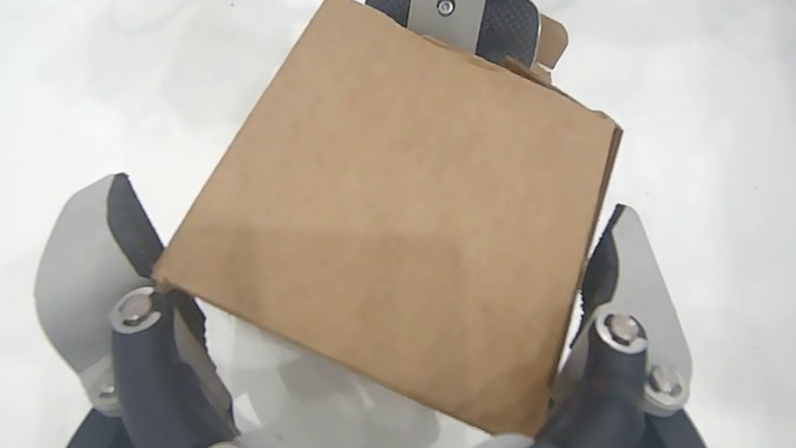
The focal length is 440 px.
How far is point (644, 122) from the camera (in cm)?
21.5
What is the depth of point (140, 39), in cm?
19.2
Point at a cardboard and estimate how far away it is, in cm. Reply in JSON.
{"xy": [398, 212], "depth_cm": 9.9}
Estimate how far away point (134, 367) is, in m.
0.071
